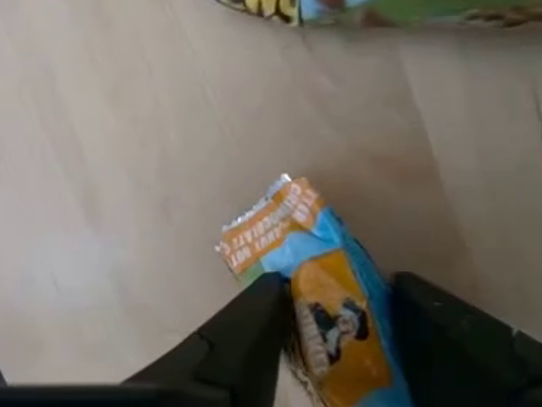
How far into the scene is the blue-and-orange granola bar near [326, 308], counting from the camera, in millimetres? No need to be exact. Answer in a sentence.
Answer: The depth is 88 millimeters.
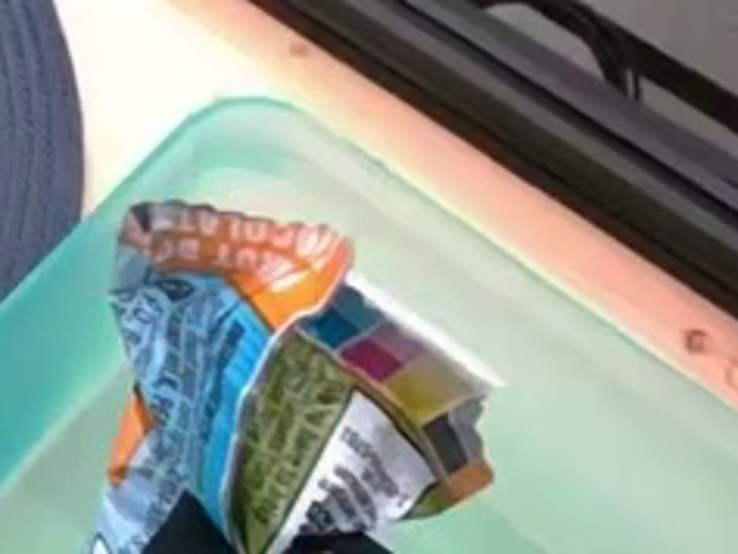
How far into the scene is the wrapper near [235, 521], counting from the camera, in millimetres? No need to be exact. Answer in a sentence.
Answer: The depth is 90 millimeters.
